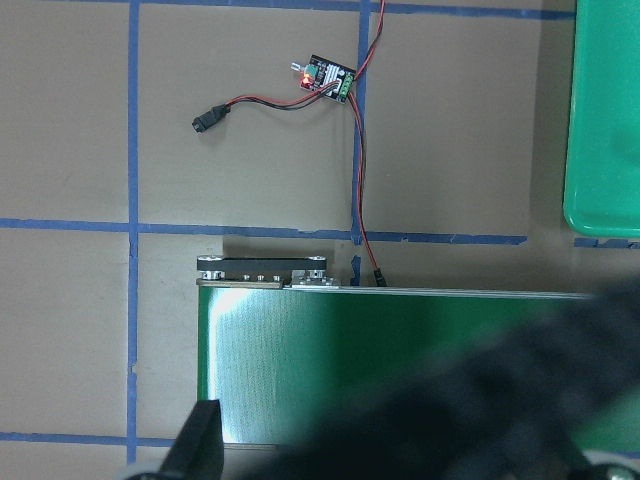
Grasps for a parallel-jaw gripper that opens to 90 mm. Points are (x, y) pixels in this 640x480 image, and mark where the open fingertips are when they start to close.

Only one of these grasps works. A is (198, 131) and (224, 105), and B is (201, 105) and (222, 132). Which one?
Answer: B

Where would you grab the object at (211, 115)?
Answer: [[201, 104], [223, 132]]

